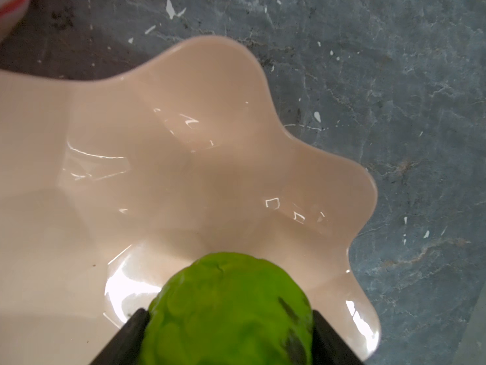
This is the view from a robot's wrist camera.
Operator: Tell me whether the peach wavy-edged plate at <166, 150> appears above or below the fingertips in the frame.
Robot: above
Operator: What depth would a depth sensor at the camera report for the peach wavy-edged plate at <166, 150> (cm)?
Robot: 11.3 centimeters
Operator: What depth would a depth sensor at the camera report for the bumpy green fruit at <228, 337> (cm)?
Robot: 6.4 centimeters
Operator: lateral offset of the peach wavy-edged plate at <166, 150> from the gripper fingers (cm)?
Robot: left: 3.1 centimeters
